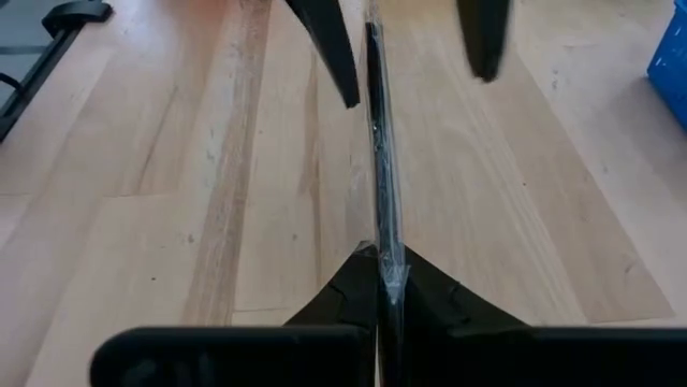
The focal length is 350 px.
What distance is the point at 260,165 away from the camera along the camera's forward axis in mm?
245

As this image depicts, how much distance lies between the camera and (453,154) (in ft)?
0.82

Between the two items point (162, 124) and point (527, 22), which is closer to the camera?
point (162, 124)

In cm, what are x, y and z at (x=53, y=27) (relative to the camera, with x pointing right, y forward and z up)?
(-28.7, 34.4, 16.8)

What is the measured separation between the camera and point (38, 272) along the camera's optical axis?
0.20 meters

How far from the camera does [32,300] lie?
0.621 ft

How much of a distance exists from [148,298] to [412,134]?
0.20 m

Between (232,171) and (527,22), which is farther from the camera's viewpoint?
(527,22)

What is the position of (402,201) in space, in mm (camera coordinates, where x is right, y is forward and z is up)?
(37, 228, -2)

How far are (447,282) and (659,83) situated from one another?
13.16 inches

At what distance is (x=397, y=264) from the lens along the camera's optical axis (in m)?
0.09

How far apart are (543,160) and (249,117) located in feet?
0.72

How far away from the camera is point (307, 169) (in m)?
0.24

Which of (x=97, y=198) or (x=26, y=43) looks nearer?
(x=97, y=198)

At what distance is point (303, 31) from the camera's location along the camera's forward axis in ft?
1.13

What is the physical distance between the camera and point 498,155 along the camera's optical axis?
0.826 feet

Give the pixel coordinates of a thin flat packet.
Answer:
(383,183)

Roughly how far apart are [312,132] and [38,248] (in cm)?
18.5
